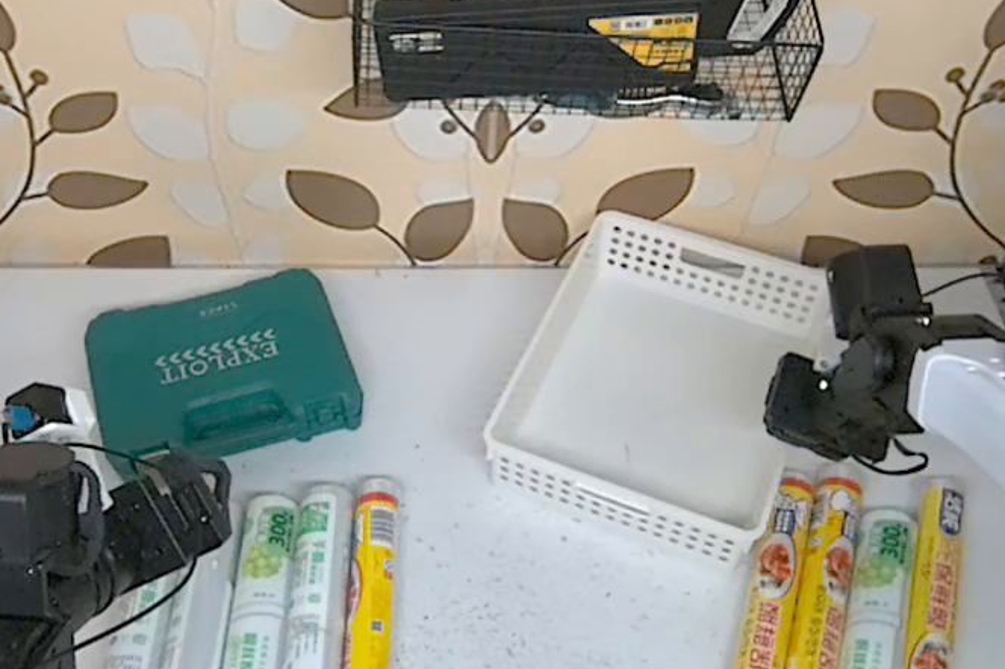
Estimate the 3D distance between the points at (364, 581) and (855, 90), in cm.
66.3
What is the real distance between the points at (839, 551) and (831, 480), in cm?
7.7
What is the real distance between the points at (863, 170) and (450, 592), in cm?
60.6
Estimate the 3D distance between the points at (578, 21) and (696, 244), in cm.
39.7
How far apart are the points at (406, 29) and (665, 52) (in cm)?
19.7
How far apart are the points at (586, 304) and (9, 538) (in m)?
0.749
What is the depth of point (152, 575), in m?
0.718
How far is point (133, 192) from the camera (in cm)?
118.7
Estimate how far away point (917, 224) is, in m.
1.212
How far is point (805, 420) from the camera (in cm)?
90.5
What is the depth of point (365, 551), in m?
0.969
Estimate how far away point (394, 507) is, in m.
1.009
